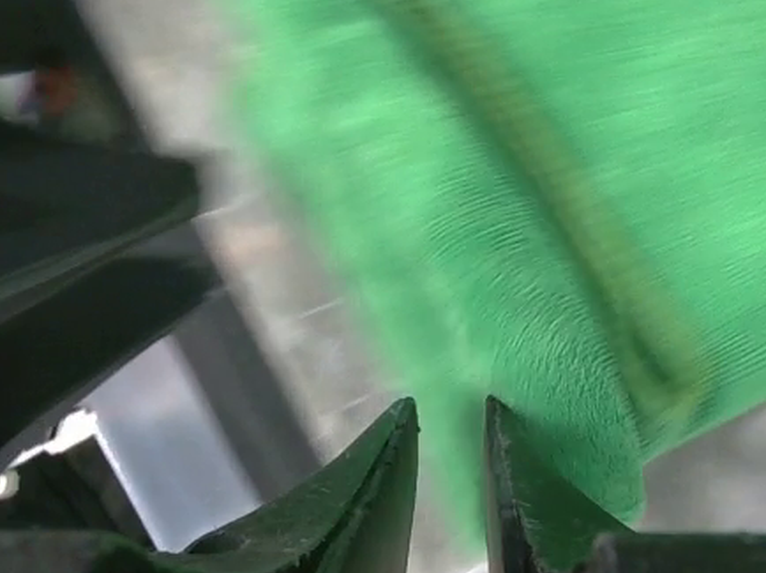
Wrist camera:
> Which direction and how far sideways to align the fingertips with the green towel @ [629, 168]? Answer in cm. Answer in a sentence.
The TCP must translate sideways to align with the green towel @ [629, 168], by 3.7 centimetres to the right.
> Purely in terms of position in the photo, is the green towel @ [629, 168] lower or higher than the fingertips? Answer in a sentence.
The green towel @ [629, 168] is higher in the photo.
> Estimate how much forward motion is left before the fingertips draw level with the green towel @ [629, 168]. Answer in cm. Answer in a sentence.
Moving straight along its axis, the tool tip reaches the level of the green towel @ [629, 168] after 3.7 centimetres.
